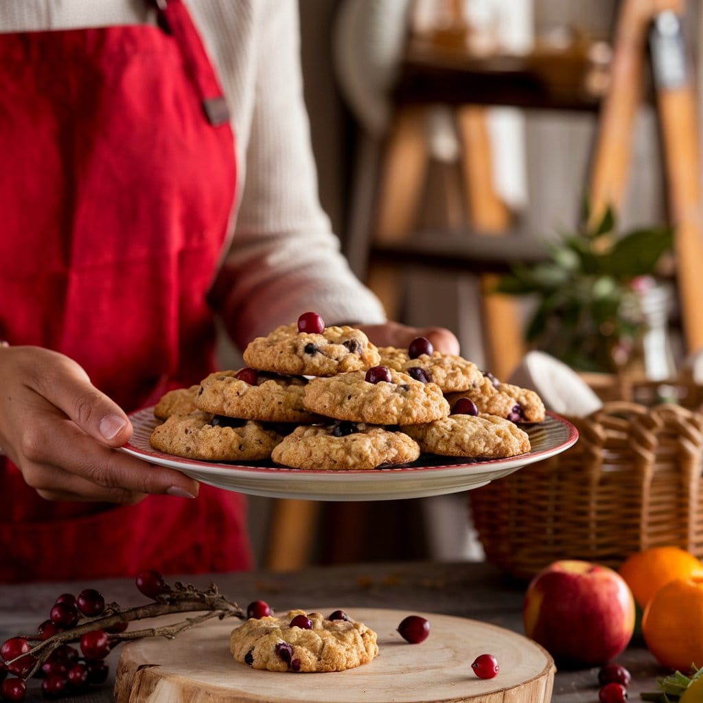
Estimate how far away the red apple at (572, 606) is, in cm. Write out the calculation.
Endpoints: (523, 613), (635, 613)
Actual size ≈ 7.1 cm
Size in the image = 635 - 523 = 112 px
Focal length ≈ 2440 px
Depth = focal length · actual size / size in the image = 2440 · 7.1 / 112 = 154.7 cm
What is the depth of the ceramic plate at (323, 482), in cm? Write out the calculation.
Endpoints: (125, 445), (563, 451)
Actual size ≈ 24.7 cm
Size in the image = √((563 - 125)² + (451 - 445)²) = 438 px
Depth = focal length · actual size / size in the image = 2440 · 24.7 / 438 = 137.6 cm
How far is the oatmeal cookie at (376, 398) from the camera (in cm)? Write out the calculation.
Endpoints: (302, 398), (449, 405)
Actual size ≈ 8.6 cm
Size in the image = √((449 - 302)² + (405 - 398)²) = 147 px
Depth = focal length · actual size / size in the image = 2440 · 8.6 / 147 = 142.7 cm
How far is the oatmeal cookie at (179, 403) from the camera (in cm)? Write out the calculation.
Endpoints: (153, 409), (196, 397)
Actual size ≈ 2.8 cm
Size in the image = √((196 - 153)² + (409 - 397)²) = 45 px
Depth = focal length · actual size / size in the image = 2440 · 2.8 / 45 = 151.8 cm
